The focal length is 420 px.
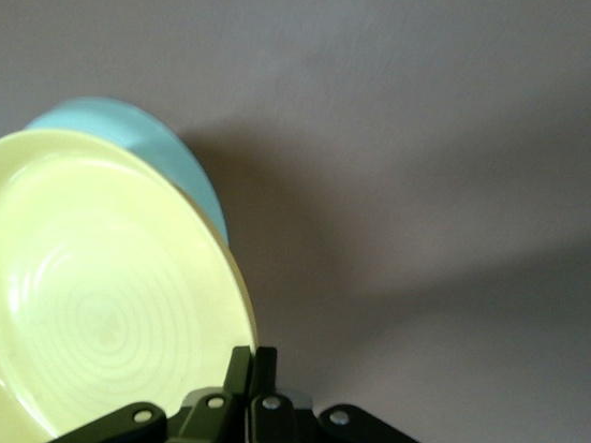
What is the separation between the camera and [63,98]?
0.882ft

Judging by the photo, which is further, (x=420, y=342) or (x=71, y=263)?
(x=420, y=342)

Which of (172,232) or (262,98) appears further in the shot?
(262,98)

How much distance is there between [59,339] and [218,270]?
101 millimetres

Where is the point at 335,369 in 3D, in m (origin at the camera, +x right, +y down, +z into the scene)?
(0.024, 0.090, 0.253)

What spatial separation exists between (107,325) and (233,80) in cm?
14.2

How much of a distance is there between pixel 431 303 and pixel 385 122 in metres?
0.10

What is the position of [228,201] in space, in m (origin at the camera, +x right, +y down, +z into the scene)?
(-0.040, -0.012, 0.247)

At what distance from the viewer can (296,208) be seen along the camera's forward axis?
0.767 ft

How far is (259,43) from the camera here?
21.6 cm

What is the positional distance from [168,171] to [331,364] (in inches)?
5.96

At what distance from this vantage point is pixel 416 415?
24.2 cm

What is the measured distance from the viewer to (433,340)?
0.23 meters

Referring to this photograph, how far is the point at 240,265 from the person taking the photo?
0.26 meters

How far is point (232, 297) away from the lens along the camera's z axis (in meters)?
0.17

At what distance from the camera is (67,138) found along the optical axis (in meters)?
0.17

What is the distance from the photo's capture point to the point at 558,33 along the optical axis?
0.562 ft

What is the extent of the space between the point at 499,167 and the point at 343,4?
0.346 ft

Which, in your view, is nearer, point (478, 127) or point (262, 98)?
point (478, 127)

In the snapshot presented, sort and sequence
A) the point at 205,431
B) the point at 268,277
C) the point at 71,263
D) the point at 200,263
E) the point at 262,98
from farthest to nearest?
the point at 268,277, the point at 262,98, the point at 71,263, the point at 200,263, the point at 205,431

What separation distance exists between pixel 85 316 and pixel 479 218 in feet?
0.64

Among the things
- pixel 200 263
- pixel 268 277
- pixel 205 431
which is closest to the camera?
pixel 205 431

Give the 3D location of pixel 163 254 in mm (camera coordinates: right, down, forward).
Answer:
(-57, 14, 176)
